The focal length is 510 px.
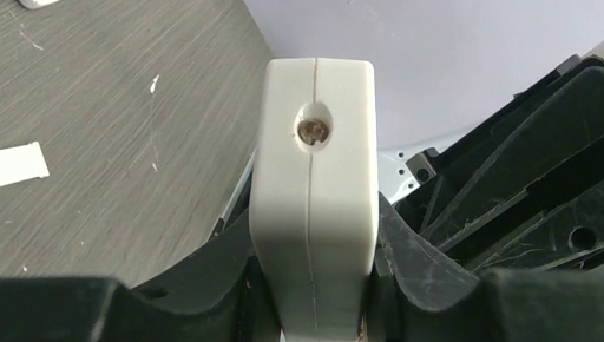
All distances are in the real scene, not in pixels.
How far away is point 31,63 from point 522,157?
371 millimetres

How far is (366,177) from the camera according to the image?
79mm

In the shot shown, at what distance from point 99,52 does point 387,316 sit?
0.45 m

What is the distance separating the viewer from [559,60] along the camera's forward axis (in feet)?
2.42

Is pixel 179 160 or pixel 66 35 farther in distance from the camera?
pixel 179 160

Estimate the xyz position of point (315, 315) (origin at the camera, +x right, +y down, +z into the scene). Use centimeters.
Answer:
(0.3, 3.0, 10.9)

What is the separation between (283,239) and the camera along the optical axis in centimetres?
8.1

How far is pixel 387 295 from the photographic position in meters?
0.08

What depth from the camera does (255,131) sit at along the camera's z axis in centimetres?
67.6

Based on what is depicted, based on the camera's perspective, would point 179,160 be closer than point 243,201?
Yes

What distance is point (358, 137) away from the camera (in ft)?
0.27

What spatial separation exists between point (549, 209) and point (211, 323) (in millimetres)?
152

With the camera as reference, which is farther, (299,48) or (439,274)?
(299,48)

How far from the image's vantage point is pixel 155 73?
524 millimetres

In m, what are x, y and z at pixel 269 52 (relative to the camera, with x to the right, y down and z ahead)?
(-0.049, -0.183, 0.777)

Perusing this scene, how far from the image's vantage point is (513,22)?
71.9 centimetres

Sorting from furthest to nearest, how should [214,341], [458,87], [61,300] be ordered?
1. [458,87]
2. [214,341]
3. [61,300]

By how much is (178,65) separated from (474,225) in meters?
0.46

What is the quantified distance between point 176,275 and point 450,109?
0.79 m

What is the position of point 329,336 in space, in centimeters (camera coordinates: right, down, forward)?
(0.7, 3.8, 12.1)

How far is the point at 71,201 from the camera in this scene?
15.76 inches

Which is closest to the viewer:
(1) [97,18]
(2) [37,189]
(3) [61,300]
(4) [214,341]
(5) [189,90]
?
(3) [61,300]

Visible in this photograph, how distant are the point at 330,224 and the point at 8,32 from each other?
39.8 cm
